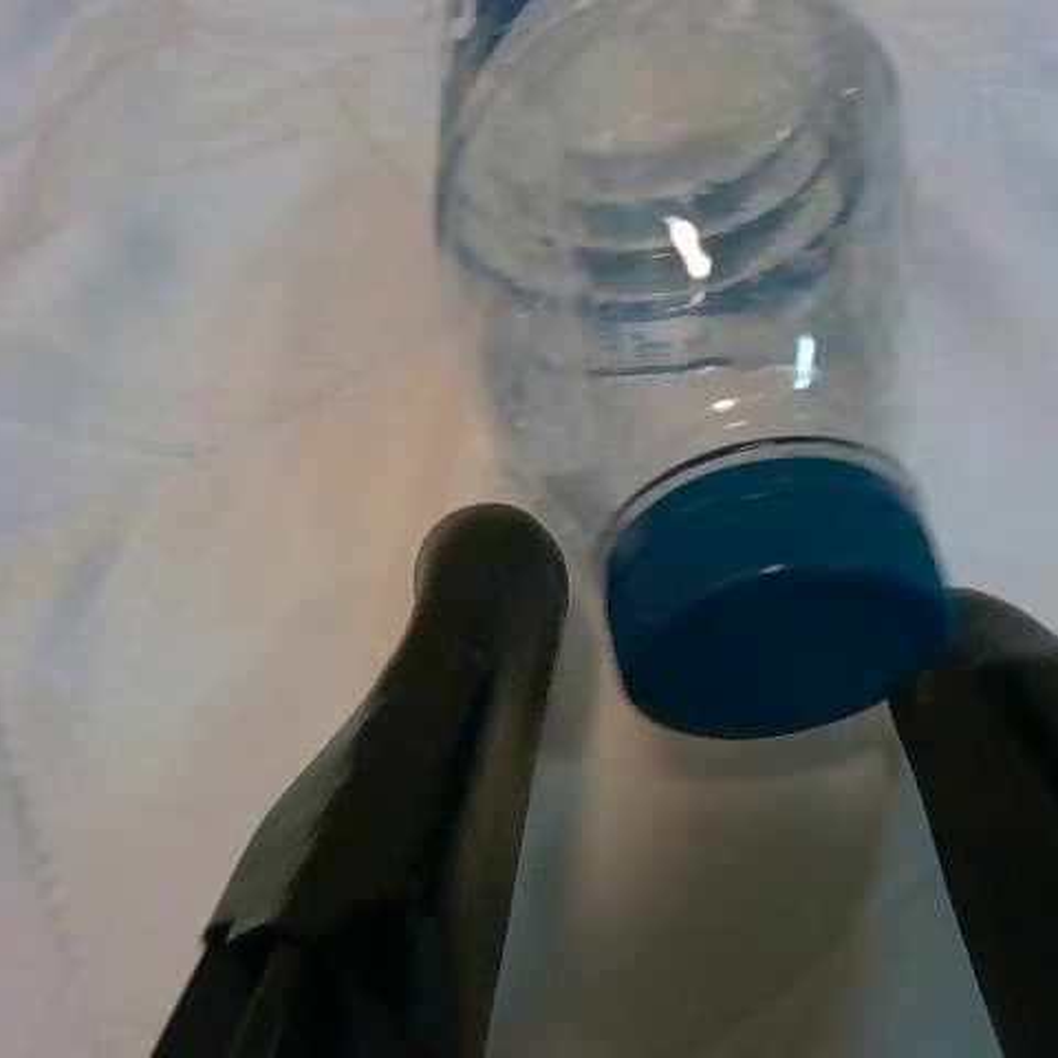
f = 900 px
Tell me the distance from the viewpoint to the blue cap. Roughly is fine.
around 7 centimetres

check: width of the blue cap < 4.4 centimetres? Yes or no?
yes

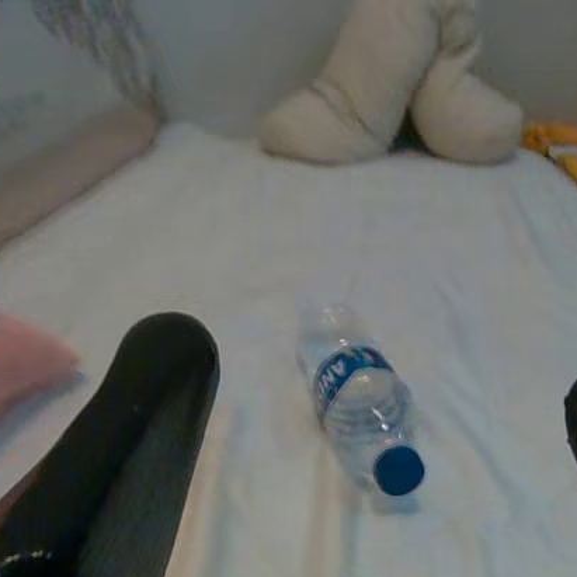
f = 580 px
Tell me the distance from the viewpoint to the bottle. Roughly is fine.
around 37 centimetres

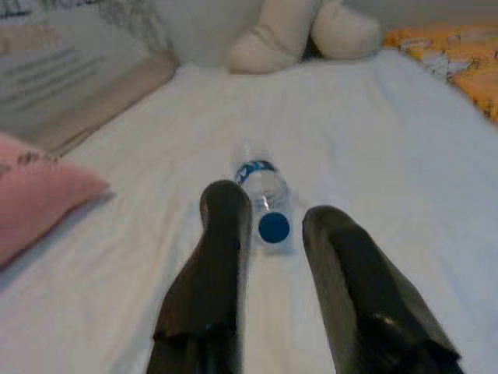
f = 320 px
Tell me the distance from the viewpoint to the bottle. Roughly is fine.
around 37 centimetres

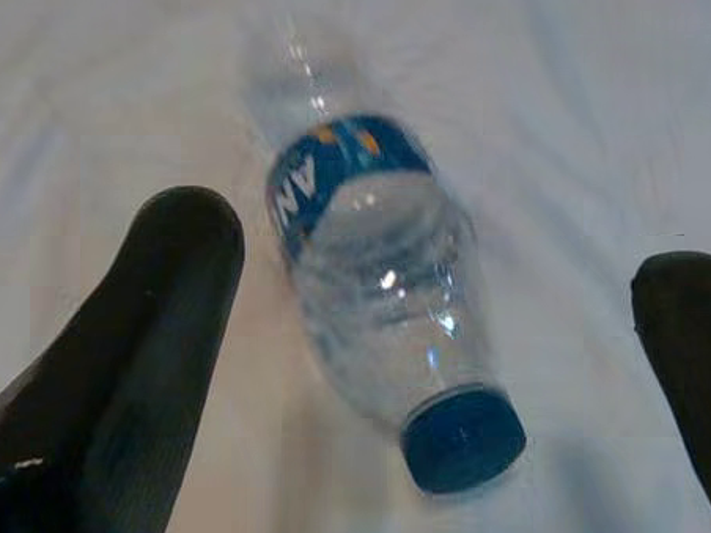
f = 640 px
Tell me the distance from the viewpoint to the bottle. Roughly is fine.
around 20 centimetres

